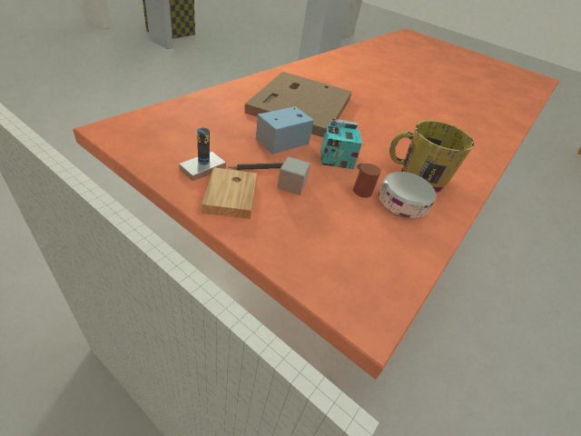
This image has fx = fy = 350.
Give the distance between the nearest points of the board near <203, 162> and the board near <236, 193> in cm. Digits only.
0.6
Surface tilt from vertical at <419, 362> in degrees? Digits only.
90
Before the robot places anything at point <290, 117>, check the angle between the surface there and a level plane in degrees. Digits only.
0
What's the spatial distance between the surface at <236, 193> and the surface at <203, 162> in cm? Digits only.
9.1
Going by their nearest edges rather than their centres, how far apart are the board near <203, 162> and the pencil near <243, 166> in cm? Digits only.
0.5
